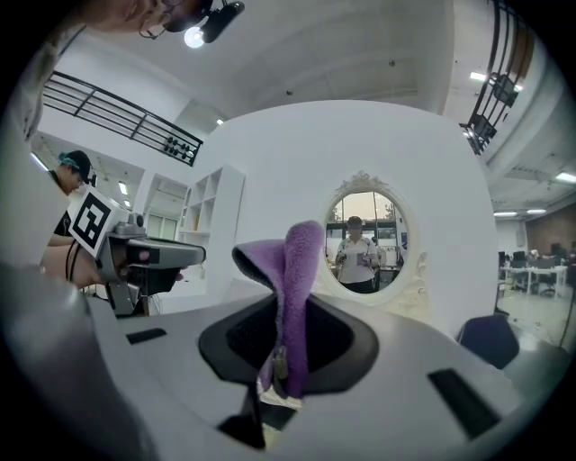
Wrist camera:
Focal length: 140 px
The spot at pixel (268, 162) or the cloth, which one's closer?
That would be the cloth.
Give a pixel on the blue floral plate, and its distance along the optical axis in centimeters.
This image doesn't seem to have a blue floral plate in it.
